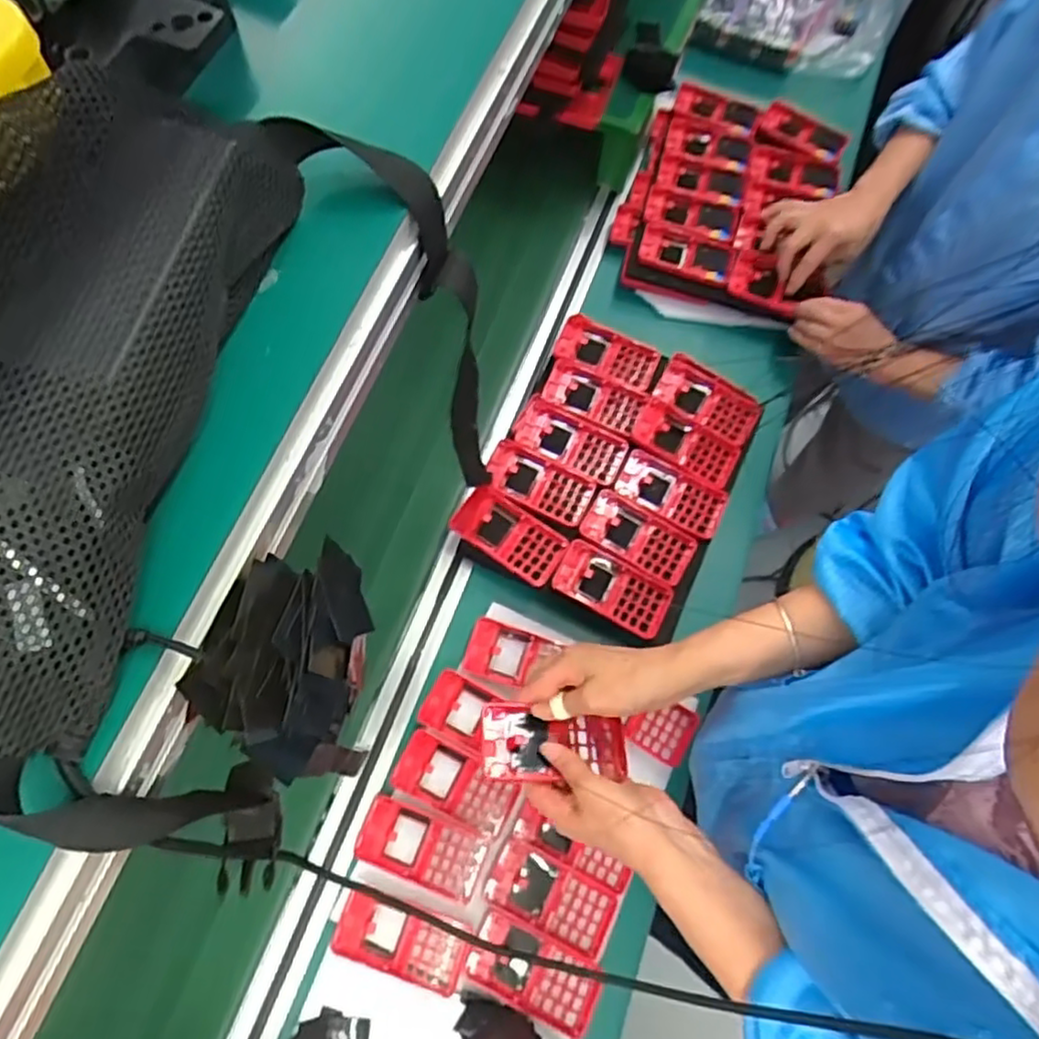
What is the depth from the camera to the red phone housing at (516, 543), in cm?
75.8
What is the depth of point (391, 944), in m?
0.637
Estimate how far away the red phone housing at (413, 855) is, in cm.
67.1
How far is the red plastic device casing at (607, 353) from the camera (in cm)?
85.5
